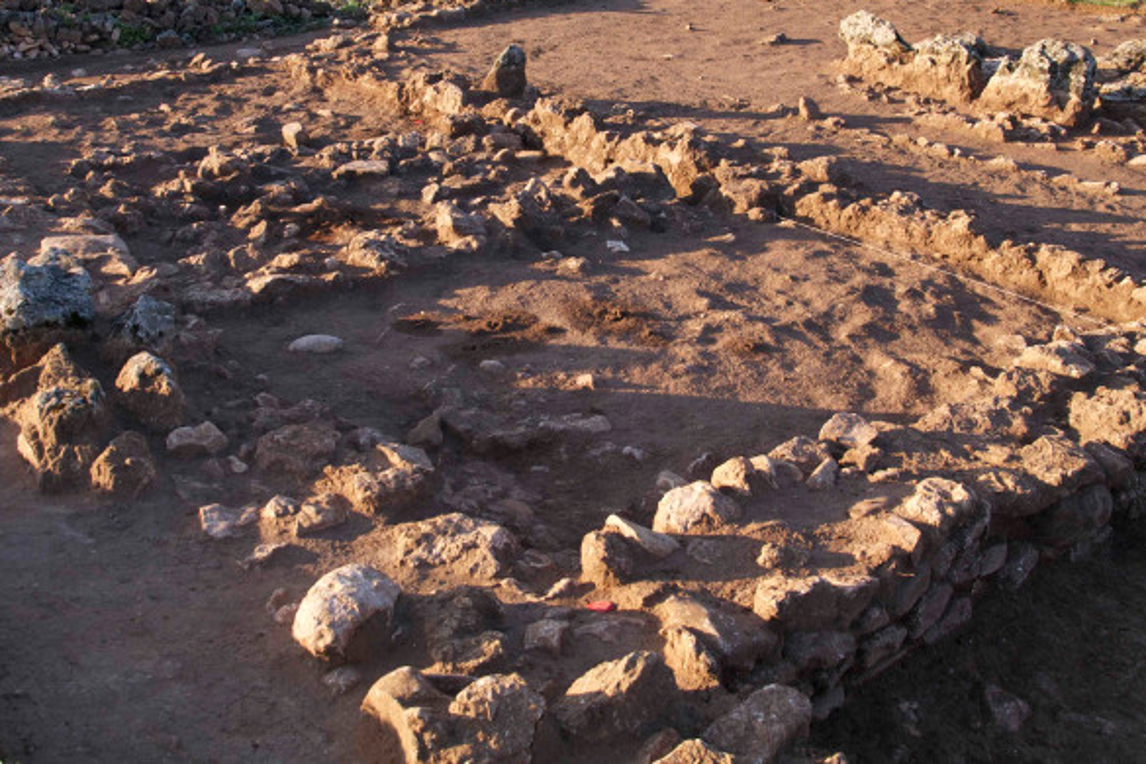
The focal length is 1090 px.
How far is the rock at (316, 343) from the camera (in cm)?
548.8
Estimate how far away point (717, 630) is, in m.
3.21
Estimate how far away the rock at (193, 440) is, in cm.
449.4
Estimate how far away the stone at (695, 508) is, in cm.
389.3
